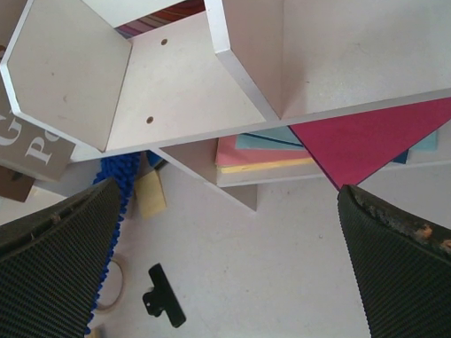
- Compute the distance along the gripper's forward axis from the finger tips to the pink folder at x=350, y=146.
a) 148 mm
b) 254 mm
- a) 148 mm
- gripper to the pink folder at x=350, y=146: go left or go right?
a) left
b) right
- b) right
